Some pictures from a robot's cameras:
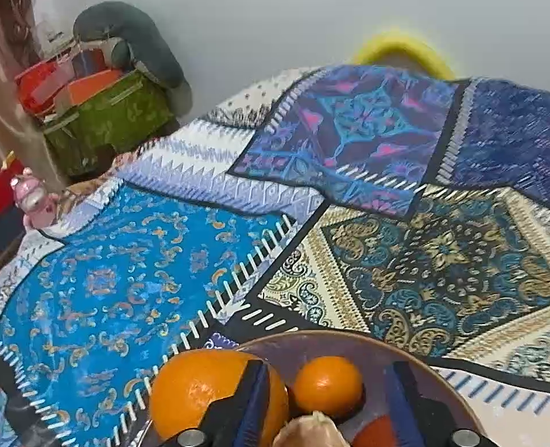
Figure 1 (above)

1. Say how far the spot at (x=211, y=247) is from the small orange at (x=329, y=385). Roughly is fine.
around 7 in
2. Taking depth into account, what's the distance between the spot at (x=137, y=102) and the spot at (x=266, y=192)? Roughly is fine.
around 50 in
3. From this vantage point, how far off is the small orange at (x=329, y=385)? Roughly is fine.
around 6 in
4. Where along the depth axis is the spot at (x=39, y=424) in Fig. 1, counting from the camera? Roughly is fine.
around 8 in
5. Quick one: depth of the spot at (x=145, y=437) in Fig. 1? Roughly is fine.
around 7 in
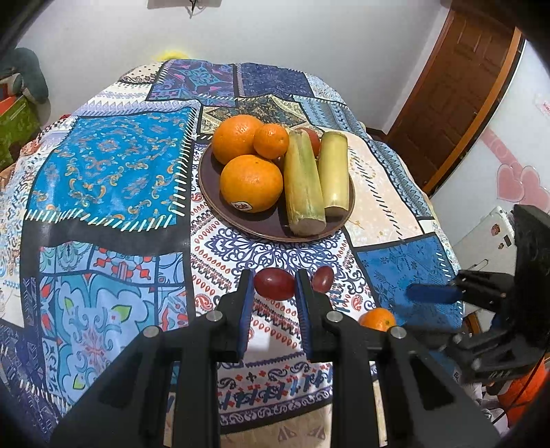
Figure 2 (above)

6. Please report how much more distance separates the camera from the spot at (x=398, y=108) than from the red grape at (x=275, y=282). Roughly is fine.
around 62 in
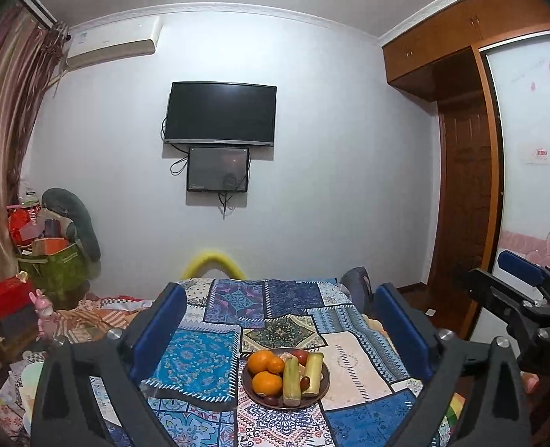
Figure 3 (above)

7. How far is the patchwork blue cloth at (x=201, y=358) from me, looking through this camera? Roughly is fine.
around 19 in
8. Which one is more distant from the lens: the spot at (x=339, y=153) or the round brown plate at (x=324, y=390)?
the spot at (x=339, y=153)
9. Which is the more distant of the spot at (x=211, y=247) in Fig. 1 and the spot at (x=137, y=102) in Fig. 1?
the spot at (x=137, y=102) in Fig. 1
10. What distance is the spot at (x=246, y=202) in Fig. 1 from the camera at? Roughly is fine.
around 13 in
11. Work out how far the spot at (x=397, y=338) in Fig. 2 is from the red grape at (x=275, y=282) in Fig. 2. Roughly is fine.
around 3 in
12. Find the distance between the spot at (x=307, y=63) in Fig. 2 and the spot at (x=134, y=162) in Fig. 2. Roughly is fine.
around 57 in
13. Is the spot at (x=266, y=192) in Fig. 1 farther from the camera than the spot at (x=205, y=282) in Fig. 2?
yes
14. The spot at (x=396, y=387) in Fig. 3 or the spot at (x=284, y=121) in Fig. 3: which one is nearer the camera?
the spot at (x=396, y=387) in Fig. 3
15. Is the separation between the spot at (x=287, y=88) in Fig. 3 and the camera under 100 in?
yes
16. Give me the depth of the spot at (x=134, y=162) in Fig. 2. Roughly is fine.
around 8 in
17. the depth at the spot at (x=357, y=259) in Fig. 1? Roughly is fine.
around 10 in
